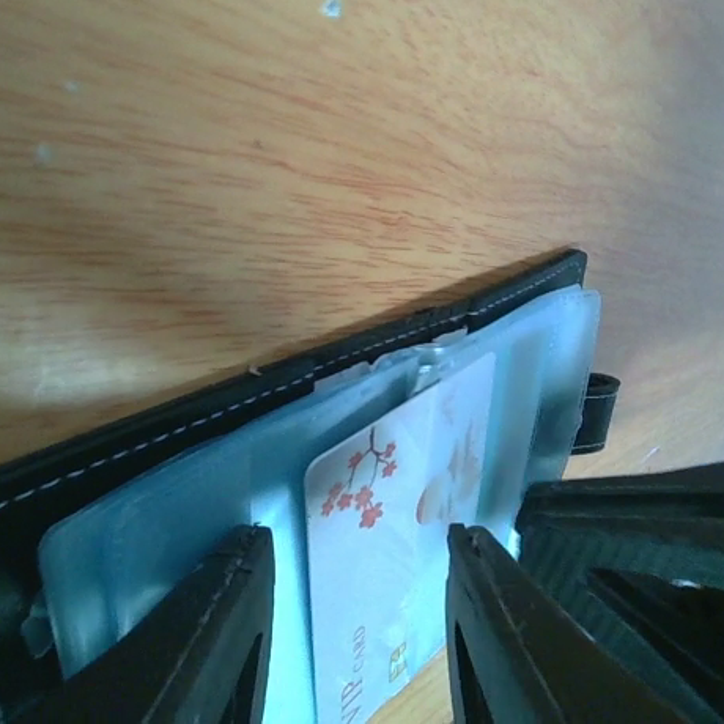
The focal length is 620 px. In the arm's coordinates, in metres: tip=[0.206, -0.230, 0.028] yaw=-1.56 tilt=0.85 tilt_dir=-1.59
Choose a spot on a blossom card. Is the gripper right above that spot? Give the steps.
Blossom card: pixel (400, 502)
Going straight down, the gripper lands at: (309, 525)
Error right in the image ≈ 0.024 m
Error up in the image ≈ -0.010 m, after correcting for the viewing angle (in raw pixels, the point is above the landing spot)
Image right, in the arm's axes = (cos(yaw), sin(yaw)) = (cos(-1.56), sin(-1.56)) = (0.011, -1.000)
Image up, in the arm's axes = (-sin(yaw), cos(yaw)) = (1.000, 0.011)
Move = error right · image right + error up · image up = 0.024 · (0.011, -1.000) + (-0.010) · (1.000, 0.011) = (-0.010, -0.024) m
New position = tip + move = (0.206, -0.230) + (-0.010, -0.024) = (0.196, -0.254) m
Length of the move = √((-0.010)² + (-0.024)²) = 0.026 m
Lined up (within 0.02 m)? 0.026 ≥ 0.02, so no
